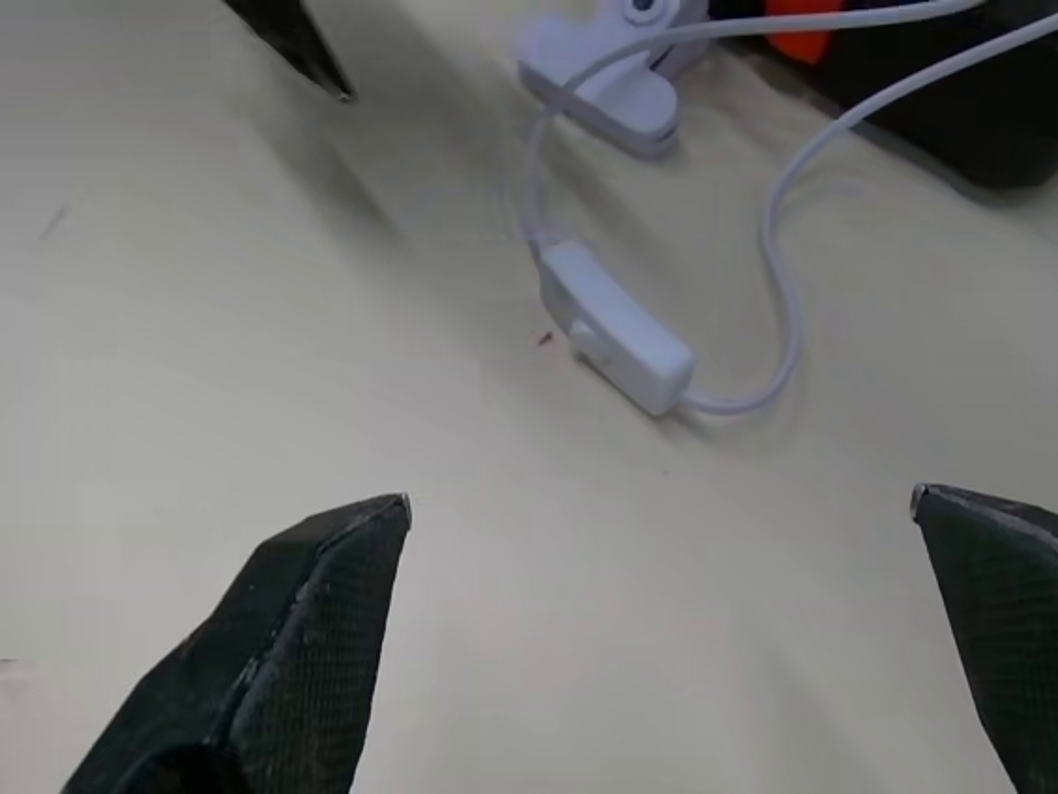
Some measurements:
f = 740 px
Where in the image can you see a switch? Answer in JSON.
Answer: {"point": [611, 338]}
